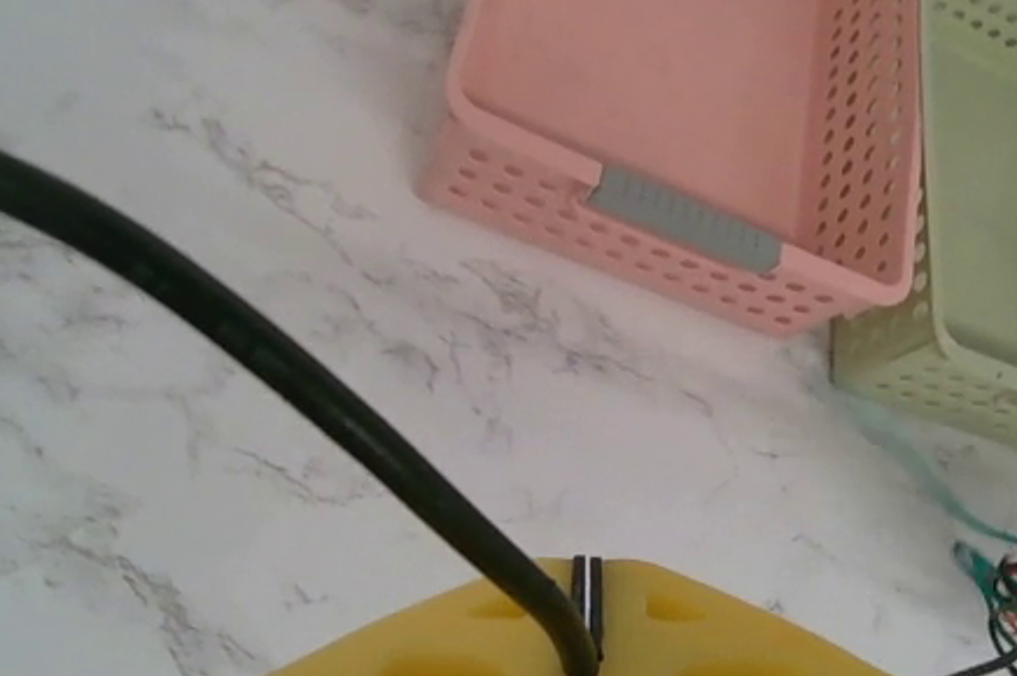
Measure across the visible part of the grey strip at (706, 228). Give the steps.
True size: about 7.8 cm
Edge pixels: (600, 184), (780, 260)
Size in pixels = sqrt((780 - 600)^2 + (260 - 184)^2) = 195 px
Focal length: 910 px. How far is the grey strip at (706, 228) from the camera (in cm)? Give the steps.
Depth = focal length * true size / size in pixels = 910 * 7.8 / 195 = 36.4 cm
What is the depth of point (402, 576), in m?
0.342
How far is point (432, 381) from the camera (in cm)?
37.4
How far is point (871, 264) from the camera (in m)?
0.404
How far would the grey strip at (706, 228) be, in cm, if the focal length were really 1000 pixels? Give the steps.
Depth = focal length * true size / size in pixels = 1000 * 7.8 / 195 = 40.0 cm
